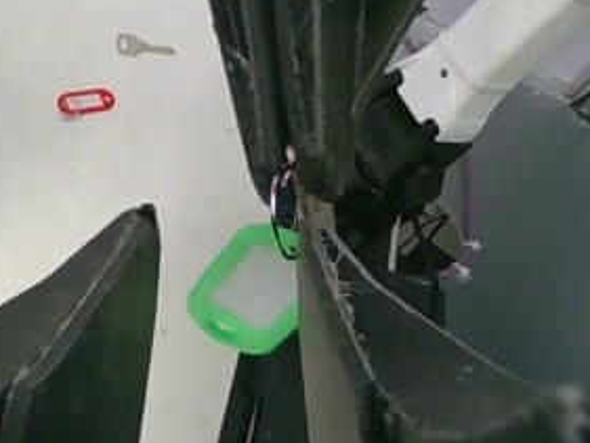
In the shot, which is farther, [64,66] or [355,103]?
[64,66]

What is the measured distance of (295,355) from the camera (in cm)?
62.4

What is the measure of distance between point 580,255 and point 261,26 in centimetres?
70.6

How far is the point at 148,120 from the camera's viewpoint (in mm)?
685

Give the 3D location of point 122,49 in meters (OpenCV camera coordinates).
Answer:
(-0.153, -0.153, 0.718)

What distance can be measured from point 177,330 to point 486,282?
0.287 metres

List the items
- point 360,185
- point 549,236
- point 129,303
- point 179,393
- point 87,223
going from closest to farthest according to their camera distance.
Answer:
point 129,303 < point 179,393 < point 87,223 < point 360,185 < point 549,236

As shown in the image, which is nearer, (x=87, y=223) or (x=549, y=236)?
(x=87, y=223)

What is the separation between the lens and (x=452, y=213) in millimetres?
767

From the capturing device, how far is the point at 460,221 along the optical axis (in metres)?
0.765

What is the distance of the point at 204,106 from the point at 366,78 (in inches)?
21.90

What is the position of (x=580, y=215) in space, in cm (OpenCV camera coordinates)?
(28.1, -0.8, 83.3)

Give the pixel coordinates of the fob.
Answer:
(246, 301)

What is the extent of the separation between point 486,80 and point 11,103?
0.365 m

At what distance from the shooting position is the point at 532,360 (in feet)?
2.329

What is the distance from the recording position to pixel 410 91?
58.8 centimetres

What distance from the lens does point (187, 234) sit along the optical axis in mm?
641

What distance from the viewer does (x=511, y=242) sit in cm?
77.6
